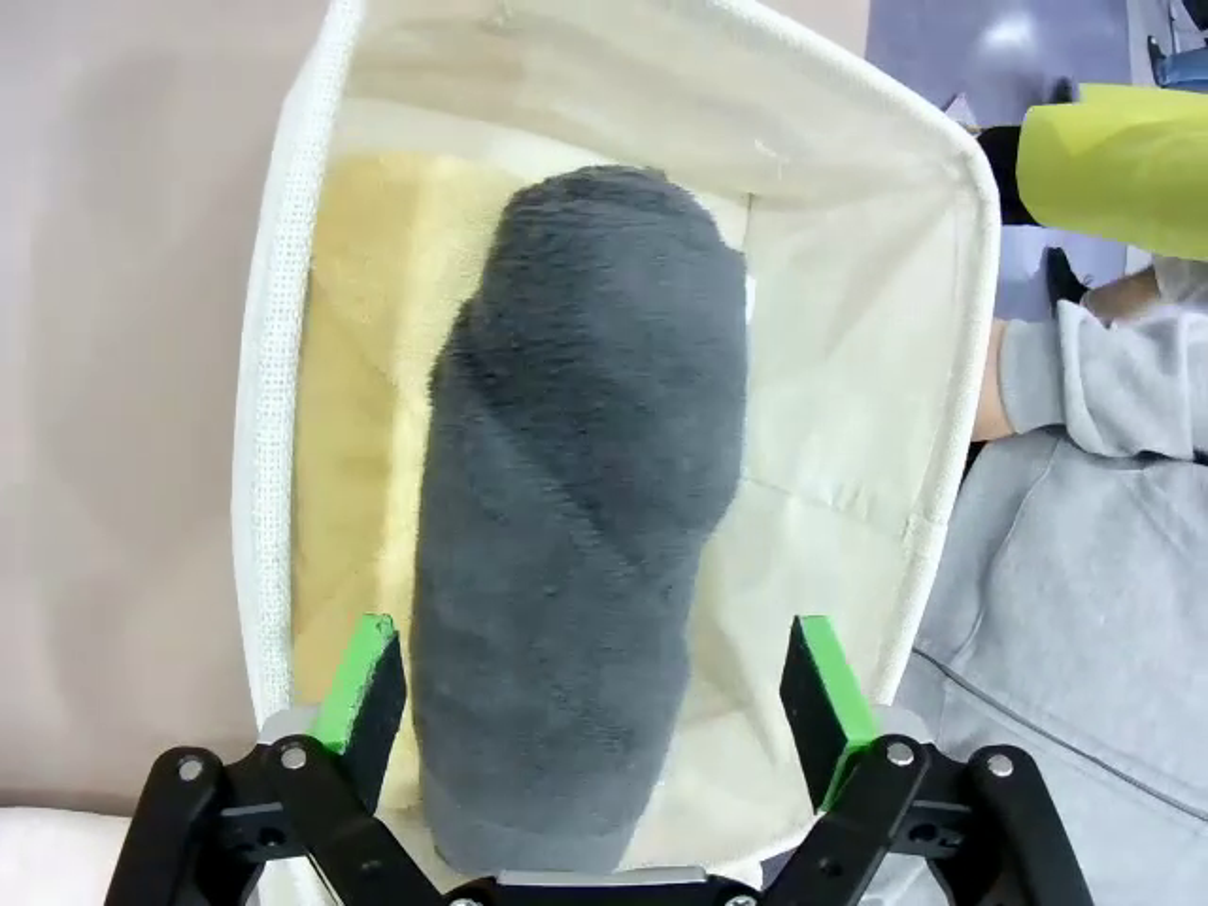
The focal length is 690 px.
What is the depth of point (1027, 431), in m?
0.416
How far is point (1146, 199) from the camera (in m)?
0.901
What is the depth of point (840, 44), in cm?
32.3
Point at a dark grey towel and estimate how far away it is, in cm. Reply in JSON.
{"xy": [589, 376], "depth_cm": 15.3}
